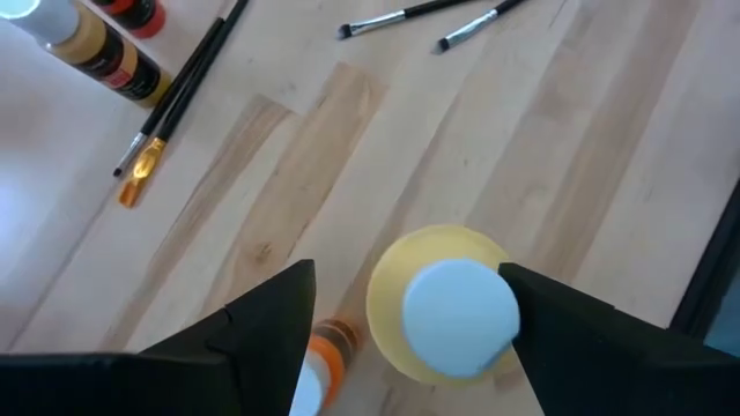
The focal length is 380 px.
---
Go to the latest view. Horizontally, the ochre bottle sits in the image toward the left.
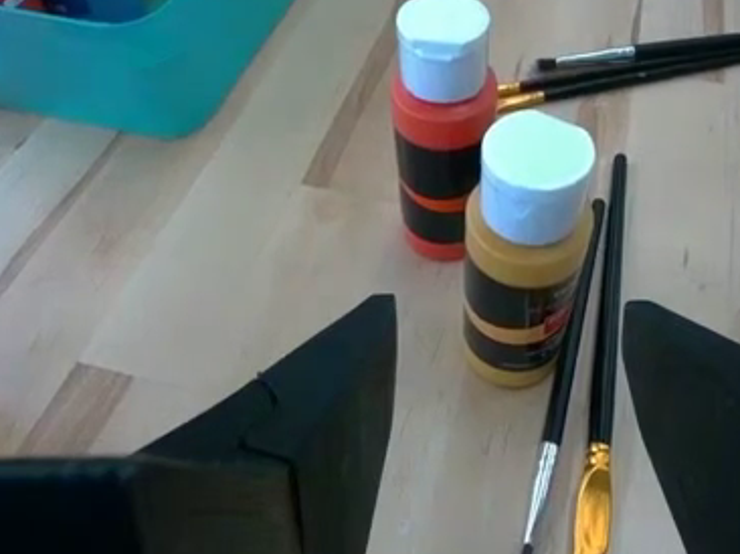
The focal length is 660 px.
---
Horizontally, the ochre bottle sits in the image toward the right.
